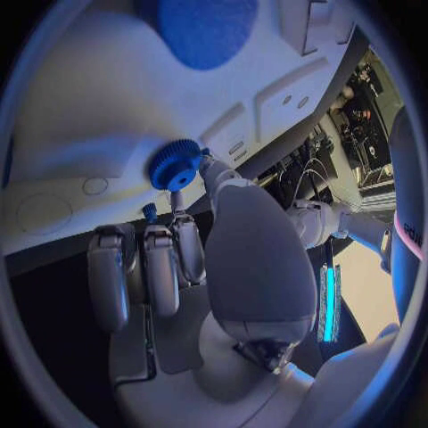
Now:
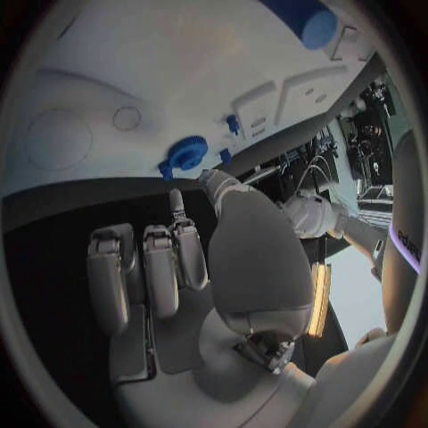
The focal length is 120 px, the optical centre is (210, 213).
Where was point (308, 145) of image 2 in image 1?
[301, 148]
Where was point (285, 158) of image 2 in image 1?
[281, 164]
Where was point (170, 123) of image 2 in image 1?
[139, 176]
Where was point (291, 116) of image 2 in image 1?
[273, 129]
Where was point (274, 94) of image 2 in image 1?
[246, 116]
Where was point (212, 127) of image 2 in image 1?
hidden
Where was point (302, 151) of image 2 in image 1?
[295, 155]
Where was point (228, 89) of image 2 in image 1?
[190, 128]
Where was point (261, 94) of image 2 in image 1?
[230, 120]
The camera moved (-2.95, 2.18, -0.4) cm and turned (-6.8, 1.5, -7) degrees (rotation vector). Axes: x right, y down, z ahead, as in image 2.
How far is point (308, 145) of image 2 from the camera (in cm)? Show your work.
Same point in image 1: (301, 148)
Lens distortion: too large to triangulate
Depth by eye: about 54.1 cm
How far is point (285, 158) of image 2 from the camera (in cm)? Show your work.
Same point in image 1: (281, 164)
Lens distortion: too large to triangulate
Depth by eye: about 110.9 cm
